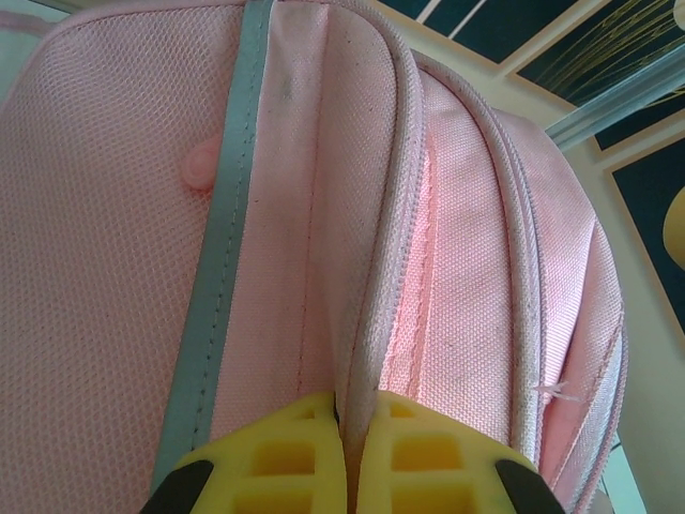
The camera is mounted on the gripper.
far object the surface at x=178, y=94 vs the surface at x=180, y=329: surface at x=178, y=94
the surface at x=50, y=126 distance from lens (m): 0.122
distance camera to the surface at x=591, y=70 (m): 0.633
camera-to-surface at x=656, y=56 distance (m): 0.636
